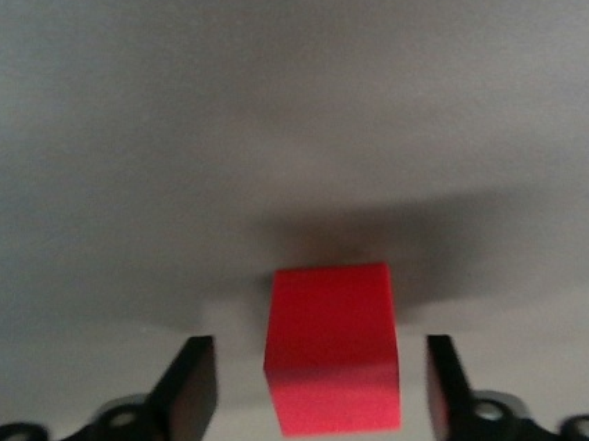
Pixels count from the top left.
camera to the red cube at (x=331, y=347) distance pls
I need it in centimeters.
Its depth is about 14.7 centimeters.
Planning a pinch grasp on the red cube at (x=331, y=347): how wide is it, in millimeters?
Close to 36 millimeters.
